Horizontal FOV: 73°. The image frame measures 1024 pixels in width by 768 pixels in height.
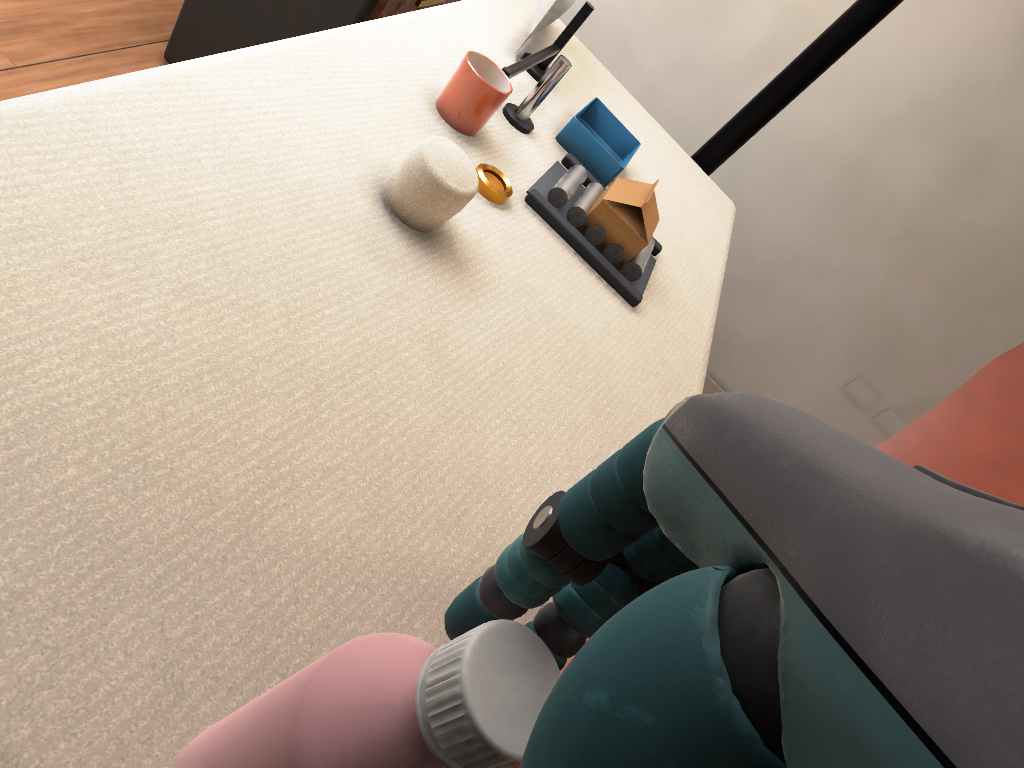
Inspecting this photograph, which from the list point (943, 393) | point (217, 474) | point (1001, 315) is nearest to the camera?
point (217, 474)

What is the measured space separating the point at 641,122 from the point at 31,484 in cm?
167.0

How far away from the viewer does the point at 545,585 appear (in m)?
0.158

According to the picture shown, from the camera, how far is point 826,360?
2650 millimetres

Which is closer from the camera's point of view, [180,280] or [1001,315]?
[180,280]

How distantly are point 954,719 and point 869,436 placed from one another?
305.4 cm

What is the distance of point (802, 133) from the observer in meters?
2.267

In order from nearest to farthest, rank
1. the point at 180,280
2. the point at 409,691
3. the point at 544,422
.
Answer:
the point at 409,691 < the point at 180,280 < the point at 544,422

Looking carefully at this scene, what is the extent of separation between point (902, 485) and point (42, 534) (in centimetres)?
51.0

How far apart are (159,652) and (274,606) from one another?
0.083 meters

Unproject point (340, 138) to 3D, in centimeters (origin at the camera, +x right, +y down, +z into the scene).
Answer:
(-22.3, -31.9, 89.4)

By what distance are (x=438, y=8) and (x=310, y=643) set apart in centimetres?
125.5

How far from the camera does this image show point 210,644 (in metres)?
0.470

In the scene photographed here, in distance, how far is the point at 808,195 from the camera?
2360mm

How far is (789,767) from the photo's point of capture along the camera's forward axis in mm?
68

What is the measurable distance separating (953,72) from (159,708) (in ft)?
8.223

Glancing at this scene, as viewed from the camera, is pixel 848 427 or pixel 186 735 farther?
pixel 848 427

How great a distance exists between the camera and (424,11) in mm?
1302

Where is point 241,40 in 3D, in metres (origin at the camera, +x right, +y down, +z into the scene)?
(-0.710, -0.901, 1.805)

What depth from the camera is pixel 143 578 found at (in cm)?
46.6

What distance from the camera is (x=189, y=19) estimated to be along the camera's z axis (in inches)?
71.68

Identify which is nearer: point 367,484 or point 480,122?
point 367,484

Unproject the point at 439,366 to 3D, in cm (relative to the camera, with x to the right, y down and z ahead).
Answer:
(-8.2, -2.0, 77.4)
